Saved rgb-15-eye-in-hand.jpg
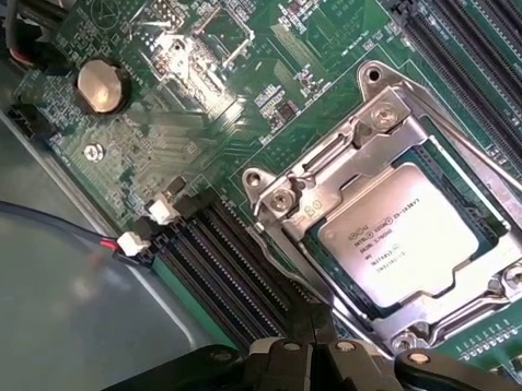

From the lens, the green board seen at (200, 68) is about 16.1 cm away.
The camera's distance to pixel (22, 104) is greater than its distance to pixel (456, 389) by 9.2 cm.
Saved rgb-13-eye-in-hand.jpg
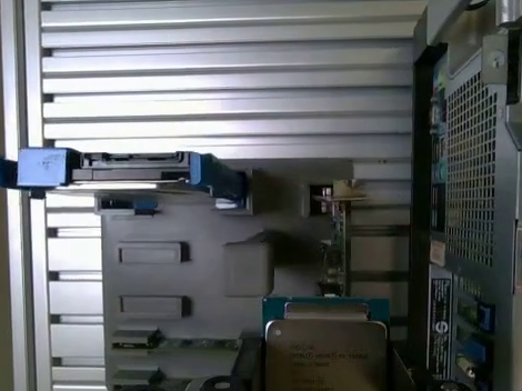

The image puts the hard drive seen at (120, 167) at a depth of 22.9 cm.
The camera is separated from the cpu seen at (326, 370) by 13.1 cm.
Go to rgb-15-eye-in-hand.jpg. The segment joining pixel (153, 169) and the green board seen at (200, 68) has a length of 4.6 cm.
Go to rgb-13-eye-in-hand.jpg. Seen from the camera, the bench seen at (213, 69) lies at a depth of 38.1 cm.
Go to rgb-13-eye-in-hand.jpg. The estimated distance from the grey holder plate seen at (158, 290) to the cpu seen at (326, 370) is 26.2 cm.
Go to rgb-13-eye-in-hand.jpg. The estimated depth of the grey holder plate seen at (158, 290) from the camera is 36.9 cm.
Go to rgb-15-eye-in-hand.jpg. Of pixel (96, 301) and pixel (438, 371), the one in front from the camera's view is pixel (438, 371).
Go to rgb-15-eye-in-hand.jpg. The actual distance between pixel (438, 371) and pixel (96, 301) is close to 12.0 cm.
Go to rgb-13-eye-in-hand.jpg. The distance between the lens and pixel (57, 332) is 39.1 cm.
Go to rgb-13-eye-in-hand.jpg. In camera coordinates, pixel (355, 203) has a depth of 36.6 cm.
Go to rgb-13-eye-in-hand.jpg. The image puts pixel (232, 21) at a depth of 37.9 cm.
